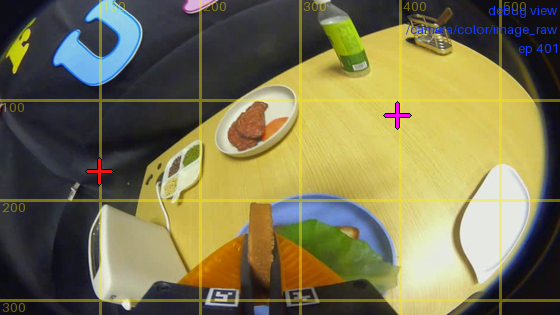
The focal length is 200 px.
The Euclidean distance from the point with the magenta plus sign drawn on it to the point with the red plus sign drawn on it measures 1.07 m.
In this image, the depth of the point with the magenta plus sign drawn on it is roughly 0.26 m.
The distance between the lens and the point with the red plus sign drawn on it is 0.61 m.
